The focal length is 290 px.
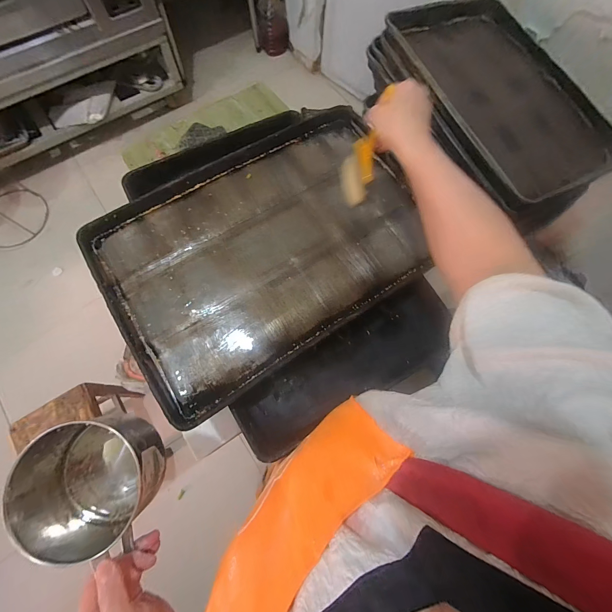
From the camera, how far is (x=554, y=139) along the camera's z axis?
63.8cm

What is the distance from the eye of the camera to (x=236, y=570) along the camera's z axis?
0.272 metres

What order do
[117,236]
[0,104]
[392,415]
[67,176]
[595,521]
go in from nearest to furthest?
[595,521] < [392,415] < [117,236] < [0,104] < [67,176]

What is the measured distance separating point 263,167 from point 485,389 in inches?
20.19

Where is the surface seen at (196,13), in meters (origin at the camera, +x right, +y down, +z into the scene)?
(-0.661, -1.762, 1.776)

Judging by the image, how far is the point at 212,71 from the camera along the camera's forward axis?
5.570 feet

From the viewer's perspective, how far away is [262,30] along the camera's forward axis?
156.3cm

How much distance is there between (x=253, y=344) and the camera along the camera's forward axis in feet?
1.529

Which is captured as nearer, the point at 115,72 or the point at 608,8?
the point at 608,8

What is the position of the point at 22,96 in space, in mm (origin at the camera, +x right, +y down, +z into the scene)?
(-1240, -916, 1291)

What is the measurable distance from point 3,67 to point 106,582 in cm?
183.0

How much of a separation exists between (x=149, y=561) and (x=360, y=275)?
0.468m

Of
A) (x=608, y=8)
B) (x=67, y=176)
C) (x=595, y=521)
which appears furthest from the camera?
(x=67, y=176)

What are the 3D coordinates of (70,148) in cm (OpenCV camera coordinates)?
(-124.7, -83.4, 155.8)

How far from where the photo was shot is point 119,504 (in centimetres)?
37.3

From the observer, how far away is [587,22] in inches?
26.31

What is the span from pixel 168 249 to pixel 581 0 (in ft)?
3.451

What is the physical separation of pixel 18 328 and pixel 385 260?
1718 mm

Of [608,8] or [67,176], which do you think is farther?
[67,176]

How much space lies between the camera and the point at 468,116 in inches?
26.22

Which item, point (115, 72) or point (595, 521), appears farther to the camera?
point (115, 72)

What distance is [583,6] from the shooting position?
2.178ft

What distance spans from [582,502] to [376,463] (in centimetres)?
12.9
